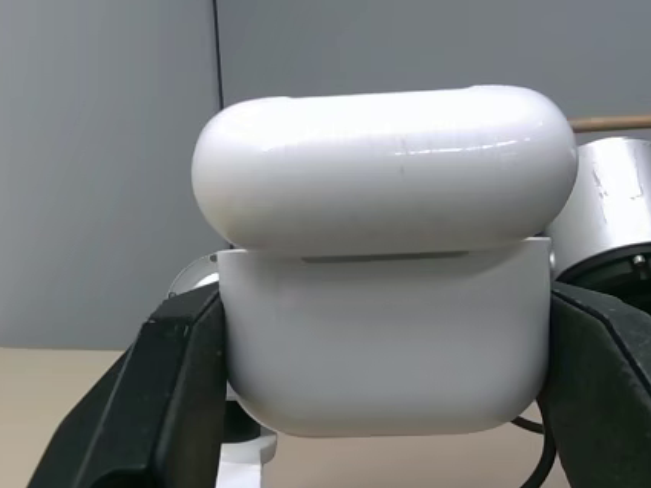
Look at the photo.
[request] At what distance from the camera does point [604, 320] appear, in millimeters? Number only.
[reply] 77
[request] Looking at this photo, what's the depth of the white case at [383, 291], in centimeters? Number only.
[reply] 8.6
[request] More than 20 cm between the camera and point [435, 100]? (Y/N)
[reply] N
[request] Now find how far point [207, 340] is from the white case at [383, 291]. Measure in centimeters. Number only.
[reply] 2.6
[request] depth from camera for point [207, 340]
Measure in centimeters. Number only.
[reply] 8.3
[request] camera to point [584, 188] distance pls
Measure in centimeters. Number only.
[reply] 25.4
